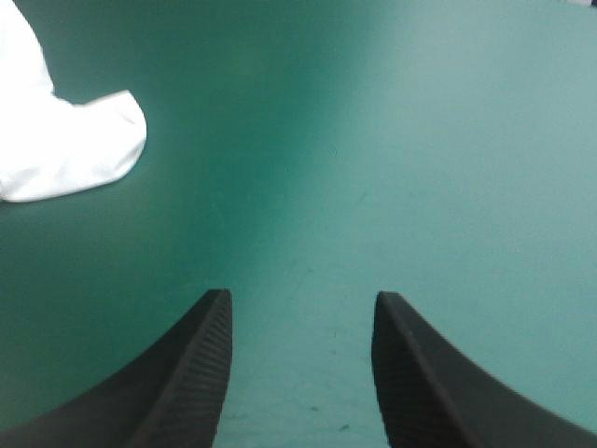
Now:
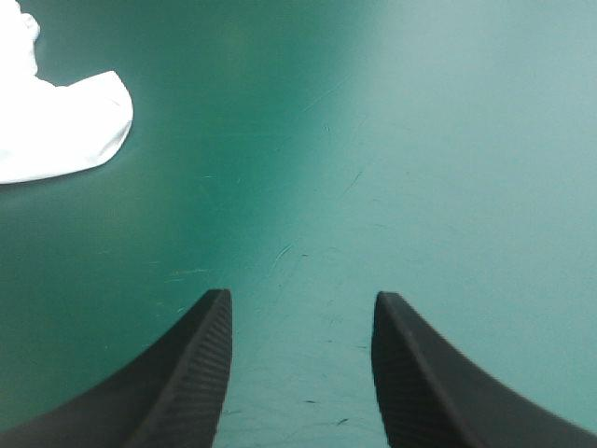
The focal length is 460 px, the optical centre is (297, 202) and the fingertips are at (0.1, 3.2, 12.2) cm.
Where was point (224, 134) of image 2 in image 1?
[234, 152]
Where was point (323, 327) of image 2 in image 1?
[328, 338]
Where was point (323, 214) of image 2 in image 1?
[329, 231]
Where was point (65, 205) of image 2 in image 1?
[83, 218]
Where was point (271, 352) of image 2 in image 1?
[277, 361]
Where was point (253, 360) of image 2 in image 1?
[259, 368]
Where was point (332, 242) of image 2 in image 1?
[338, 258]
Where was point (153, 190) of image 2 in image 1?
[166, 204]
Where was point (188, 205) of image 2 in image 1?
[199, 219]
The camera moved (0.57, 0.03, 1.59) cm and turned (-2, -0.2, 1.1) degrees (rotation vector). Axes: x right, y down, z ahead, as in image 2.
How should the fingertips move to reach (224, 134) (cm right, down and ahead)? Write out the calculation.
Same point in image 1: (234, 152)
Lens distortion: small
Corrected for the turn = (234, 152) rotated by (2, 0.2, -1.1) degrees = (234, 137)
Parallax in x = 234 - 224 = 10 px
Pixels from centre = 234 - 297 = -63 px
Depth = (focal length · move right - pixels from centre · move ahead) / parallax = (460 · 0.57 - (-63) · 1.59) / 10 = (262.2 - (-100.17)) / 10 = 362.37 / 10 = 36.2 cm
Right of the camera = (x - centre x) · depth / focal length = (224 - 297) · 36.2 / 460 = -5.7 cm
Down from the camera = (y - centre y) · depth / focal length = (134 - 202) · 36.2 / 460 = -5.4 cm
Offset = (right, down, depth) - fingertips = (-5.7, -5.4, 36.2) - (0.1, 3.2, 12.2) = (-5.8, -8.6, 24.0) cm
Between the fingers? no
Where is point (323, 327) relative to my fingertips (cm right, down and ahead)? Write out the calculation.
Same point in image 1: (328, 338)
Lens distortion: small
Corrected for the turn = (328, 338) rotated by (2, 0.2, -1.1) degrees = (332, 320)
Parallax in x = 332 - 323 = 9 px, too small to triangulate
Depth by eye ≈ 27.2 cm
Right of the camera = (x - centre x) · depth / focal length = (323 - 297) · 27.2 / 460 = 1.5 cm
Down from the camera = (y - centre y) · depth / focal length = (327 - 202) · 27.2 / 460 = 7.4 cm
Offset = (right, down, depth) - fingertips = (1.5, 7.4, 27.2) - (0.1, 3.2, 12.2) = (1.4, 4.2, 15.0) cm
Between the fingers? no
